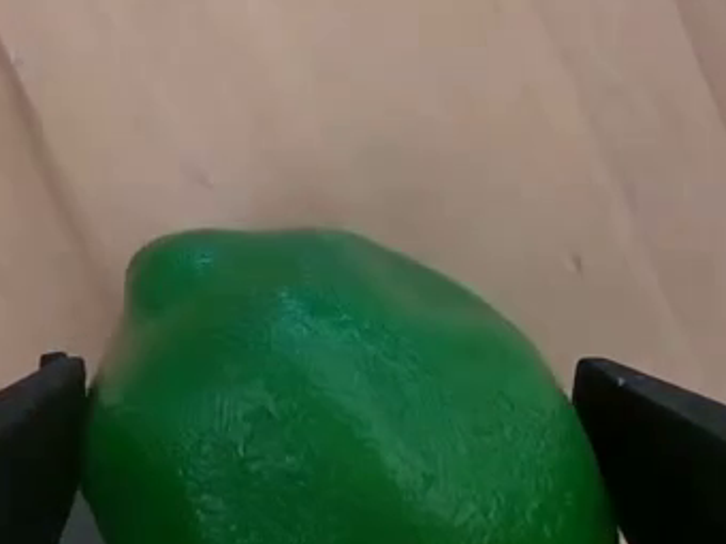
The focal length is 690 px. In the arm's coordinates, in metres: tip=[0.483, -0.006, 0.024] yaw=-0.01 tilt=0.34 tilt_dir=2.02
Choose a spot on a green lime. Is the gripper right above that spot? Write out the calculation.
Green lime: at (346, 440)
Where the gripper would land: (344, 384)
Error right in the image ≈ 0.002 m
Error up in the image ≈ 0.001 m
Image right, in the arm's axes = (cos(yaw), sin(yaw)) = (cos(-0.01), sin(-0.01)) = (1.000, -0.010)
Image up, in the arm's axes = (-sin(yaw), cos(yaw)) = (0.010, 1.000)
Move = error right × image right + error up × image up = 0.002 × (1.000, -0.010) + 0.001 × (0.010, 1.000) = (0.002, 0.001) m
New position = tip + move = (0.483, -0.006) + (0.002, 0.001) = (0.485, -0.005) m
Length of the move = √(0.002² + 0.001²) = 0.002 m
Lined up (within 0.02 m)? 0.002 < 0.02, so yes
